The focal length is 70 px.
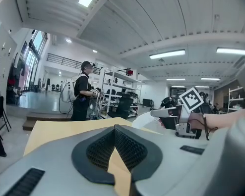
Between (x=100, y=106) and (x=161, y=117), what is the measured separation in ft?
8.79

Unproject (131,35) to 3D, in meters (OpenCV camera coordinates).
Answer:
(0.322, -1.824, 1.773)

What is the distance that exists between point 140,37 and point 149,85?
4.50m

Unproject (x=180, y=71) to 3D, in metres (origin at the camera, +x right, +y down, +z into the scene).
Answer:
(3.417, -1.464, 3.675)

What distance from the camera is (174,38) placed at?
1533 mm

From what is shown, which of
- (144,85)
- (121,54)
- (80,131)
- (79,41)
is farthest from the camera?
(144,85)

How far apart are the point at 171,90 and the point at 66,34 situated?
7.55 metres

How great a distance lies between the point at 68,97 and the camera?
1114 mm

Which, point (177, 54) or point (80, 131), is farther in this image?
point (177, 54)

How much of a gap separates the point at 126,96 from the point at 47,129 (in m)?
2.32

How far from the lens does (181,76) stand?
14.562 feet

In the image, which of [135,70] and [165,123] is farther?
[135,70]

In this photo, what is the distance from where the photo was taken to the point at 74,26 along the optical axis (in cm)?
130.4

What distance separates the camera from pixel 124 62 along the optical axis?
134.88 inches

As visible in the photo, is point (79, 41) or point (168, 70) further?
point (168, 70)

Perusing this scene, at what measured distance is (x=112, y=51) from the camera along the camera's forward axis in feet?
8.86

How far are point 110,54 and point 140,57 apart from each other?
135.1 cm

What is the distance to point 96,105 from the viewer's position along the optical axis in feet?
8.95

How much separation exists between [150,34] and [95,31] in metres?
1.61

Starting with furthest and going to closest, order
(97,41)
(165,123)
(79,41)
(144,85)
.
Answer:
(144,85) > (97,41) > (79,41) > (165,123)

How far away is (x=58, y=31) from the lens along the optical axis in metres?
1.14

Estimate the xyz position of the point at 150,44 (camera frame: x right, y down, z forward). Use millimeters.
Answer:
(961, -1715, 2039)

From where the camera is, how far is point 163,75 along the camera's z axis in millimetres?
5013
